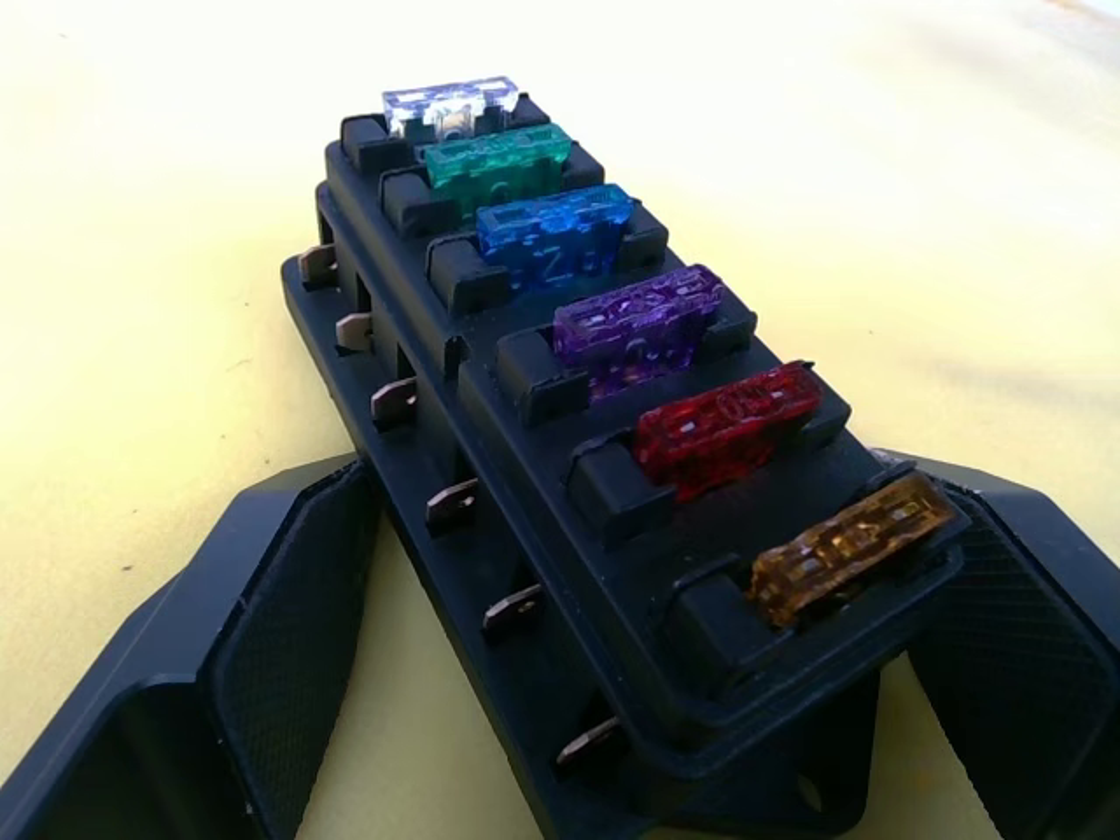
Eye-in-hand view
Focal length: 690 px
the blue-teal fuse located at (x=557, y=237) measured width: 12 millimeters.
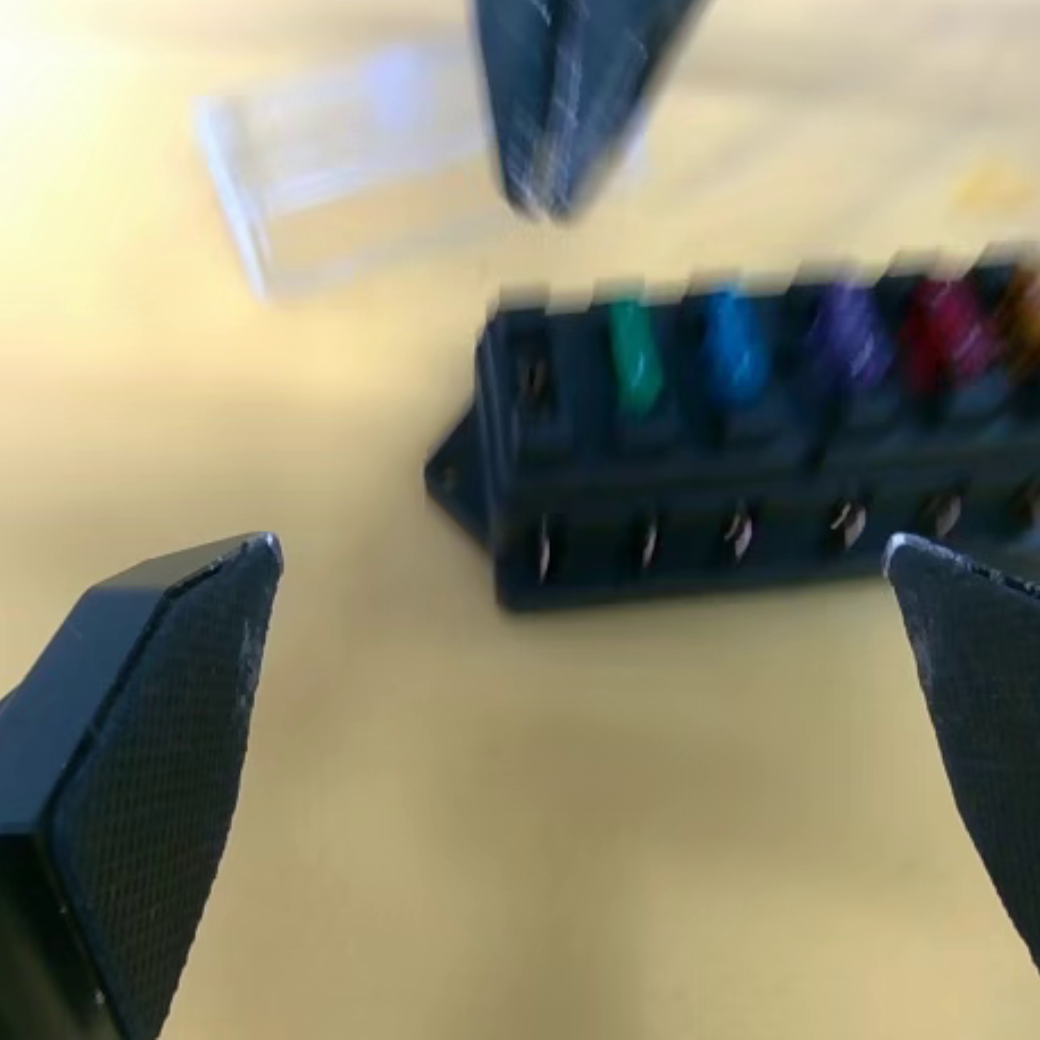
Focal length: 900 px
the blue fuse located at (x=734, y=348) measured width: 10 millimeters.
